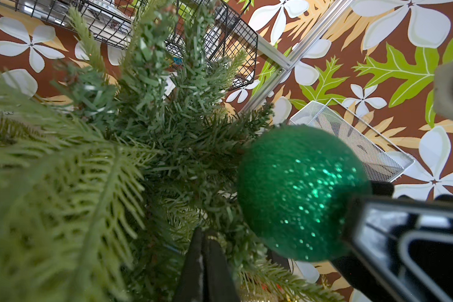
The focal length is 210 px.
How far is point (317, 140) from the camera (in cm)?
7.8
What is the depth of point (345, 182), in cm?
7.3
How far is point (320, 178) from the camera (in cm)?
7.4
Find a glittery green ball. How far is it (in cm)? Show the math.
Position in the image: (301, 173)
Endpoints: (276, 252), (324, 131)
Apparent span = sqrt((324 - 276)^2 + (252 - 131)^2) = 130 px
Real span ≈ 5.1 cm
Distance = focal length * real span / apparent span = 210 * 5.1 / 130 = 8.2 cm
